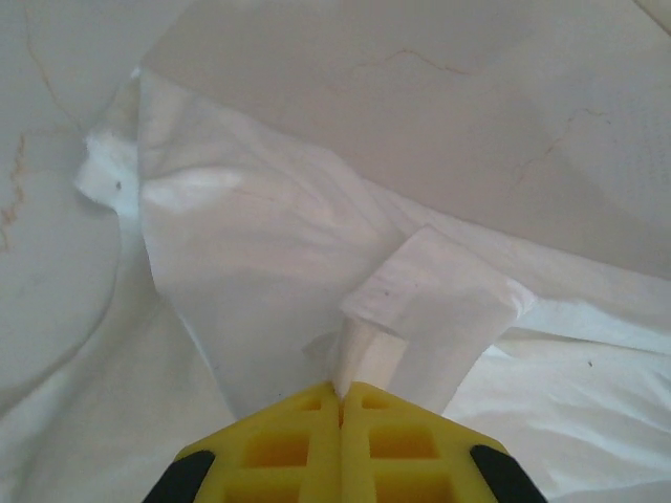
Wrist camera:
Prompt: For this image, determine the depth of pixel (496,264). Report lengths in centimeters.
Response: 32.9 cm

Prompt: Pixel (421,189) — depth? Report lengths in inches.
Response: 12.2 in

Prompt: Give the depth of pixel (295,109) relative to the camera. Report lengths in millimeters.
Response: 267 mm

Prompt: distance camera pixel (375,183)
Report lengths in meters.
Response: 0.288 m

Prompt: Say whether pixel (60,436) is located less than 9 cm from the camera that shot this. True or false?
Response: False

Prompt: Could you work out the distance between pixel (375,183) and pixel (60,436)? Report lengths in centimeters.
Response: 22.6 cm

